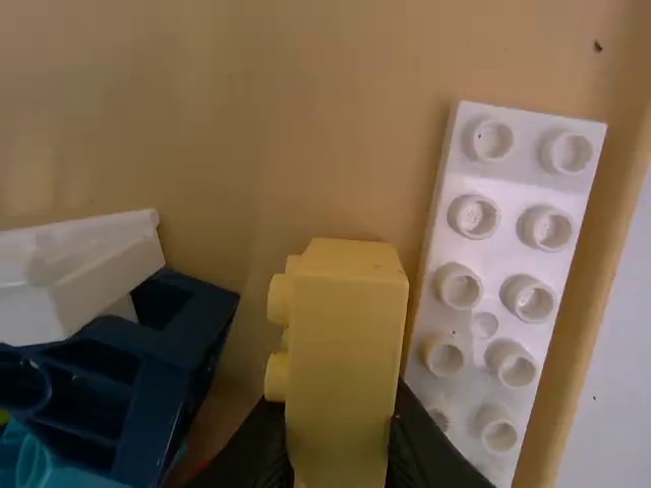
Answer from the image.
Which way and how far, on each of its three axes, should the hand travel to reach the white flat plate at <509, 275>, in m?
right 0.040 / up 0.027 / forward 0.009

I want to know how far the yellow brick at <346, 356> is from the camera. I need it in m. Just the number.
0.072

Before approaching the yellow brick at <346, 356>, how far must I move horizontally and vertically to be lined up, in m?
right 0.002 / up 0.023

